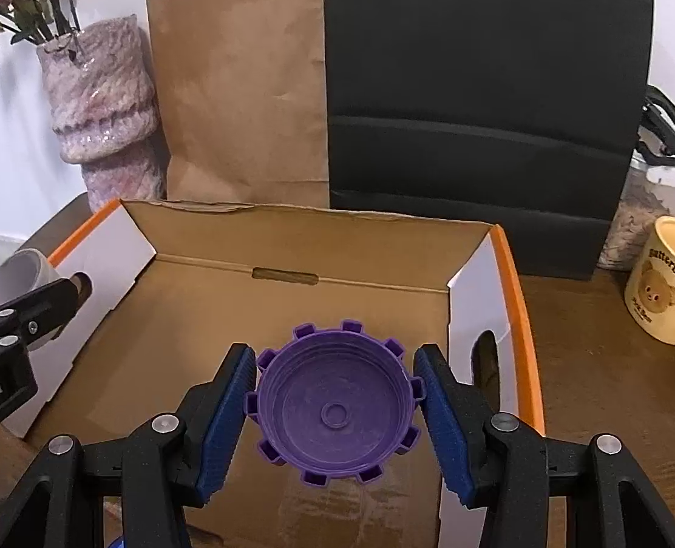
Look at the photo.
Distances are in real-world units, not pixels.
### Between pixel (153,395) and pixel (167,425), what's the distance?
Roughly 18.2cm

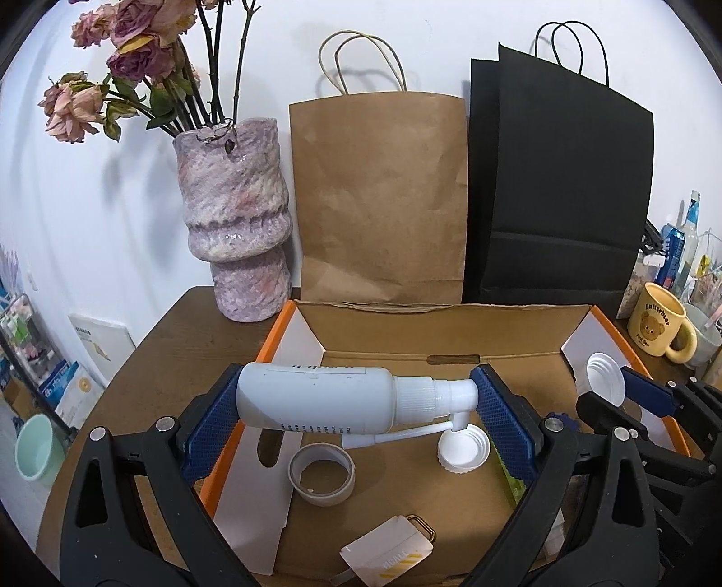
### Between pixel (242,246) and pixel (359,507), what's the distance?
Roughly 25.9cm

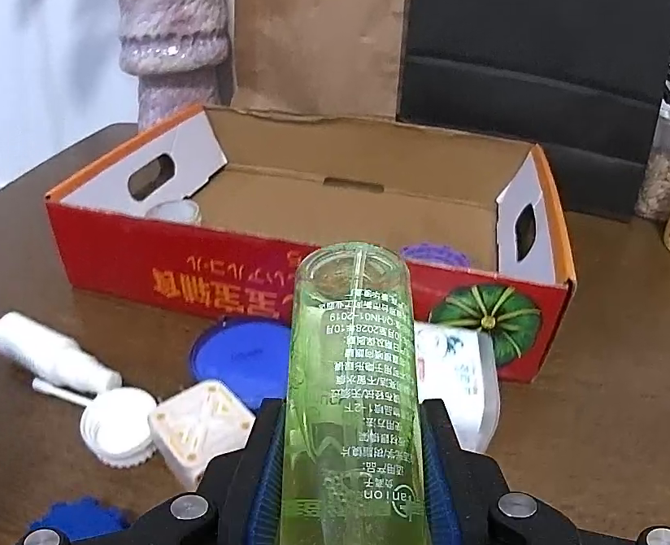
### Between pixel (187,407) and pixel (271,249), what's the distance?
Roughly 9.2cm

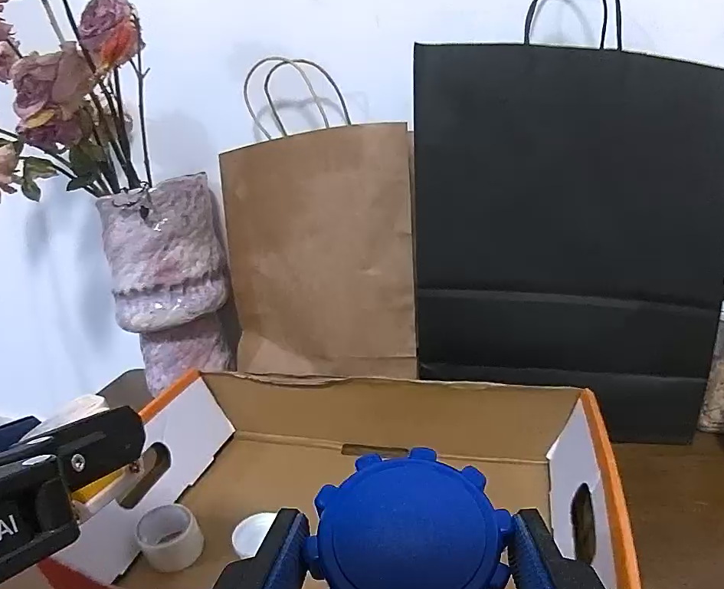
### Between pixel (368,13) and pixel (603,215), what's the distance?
Roughly 30.0cm

